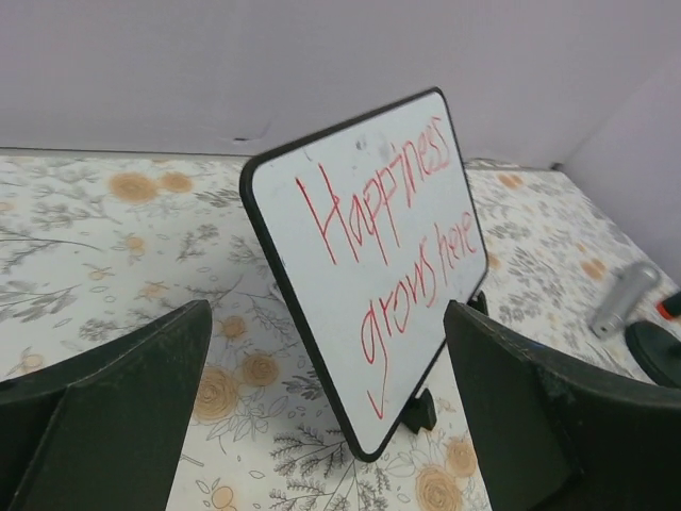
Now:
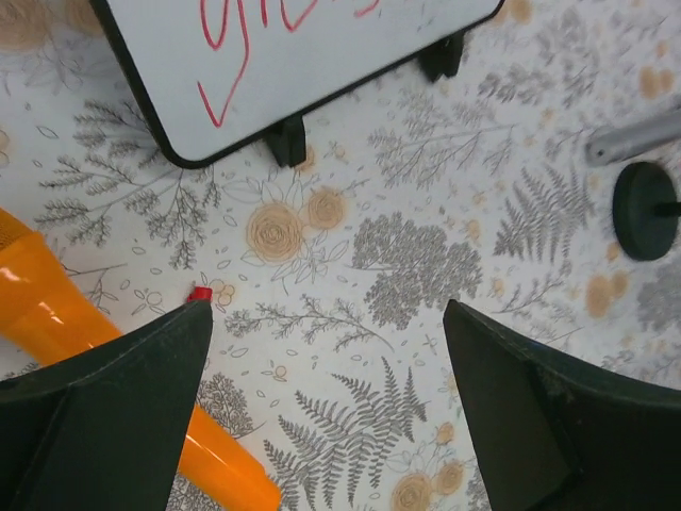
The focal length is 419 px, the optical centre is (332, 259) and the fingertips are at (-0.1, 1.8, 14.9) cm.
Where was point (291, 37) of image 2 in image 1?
[403, 337]
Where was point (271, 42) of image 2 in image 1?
[396, 344]
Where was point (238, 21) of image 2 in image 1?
[379, 340]
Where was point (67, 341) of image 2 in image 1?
out of view
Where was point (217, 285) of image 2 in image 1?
out of view
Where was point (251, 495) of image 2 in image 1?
out of view
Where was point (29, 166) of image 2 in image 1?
out of view
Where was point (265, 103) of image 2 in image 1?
[400, 388]
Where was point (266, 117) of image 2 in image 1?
[403, 398]
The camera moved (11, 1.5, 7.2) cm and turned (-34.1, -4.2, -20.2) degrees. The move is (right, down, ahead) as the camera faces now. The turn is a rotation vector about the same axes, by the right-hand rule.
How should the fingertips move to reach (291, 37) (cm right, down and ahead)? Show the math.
Match in image 1: (403, 337)
Lens distortion: small
Without the rotation = (403, 337) rotated by (34.1, 4.2, 20.2) degrees = (453, 110)
Disparity in x = 453 - 291 = 162 px
Pixels from centre = 453 - 332 = 121 px
Depth = (focal length · move right - pixels from centre · move ahead) / disparity = (419 · 11 - 121 · 7.2) / 162 = (4609 - 871.2) / 162 = 3737.8 / 162 = 23.1 cm
Right of the camera = (x - centre x) · depth / focal length = (291 - 332) · 23.1 / 419 = -2.3 cm
Down from the camera = (y - centre y) · depth / focal length = (37 - 259) · 23.1 / 419 = -12.2 cm
Offset = (right, down, depth) - fingertips = (-2.3, -12.2, 23.1) - (-0.1, 1.8, 14.9) = (-2.2, -14.0, 8.2) cm
Between the fingers? no
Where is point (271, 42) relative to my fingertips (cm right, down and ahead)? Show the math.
Match in image 1: (396, 344)
Lens distortion: small
Without the rotation = (396, 344) rotated by (34.1, 4.2, 20.2) degrees = (443, 114)
Disparity in x = 443 - 271 = 172 px
Pixels from centre = 443 - 332 = 111 px
Depth = (focal length · move right - pixels from centre · move ahead) / disparity = (419 · 11 - 111 · 7.2) / 172 = (4609 - 799.2) / 172 = 3809.8 / 172 = 22.2 cm
Right of the camera = (x - centre x) · depth / focal length = (271 - 332) · 22.2 / 419 = -3.2 cm
Down from the camera = (y - centre y) · depth / focal length = (42 - 259) · 22.2 / 419 = -11.5 cm
Offset = (right, down, depth) - fingertips = (-3.2, -11.5, 22.2) - (-0.1, 1.8, 14.9) = (-3.1, -13.3, 7.3) cm
Between the fingers? no
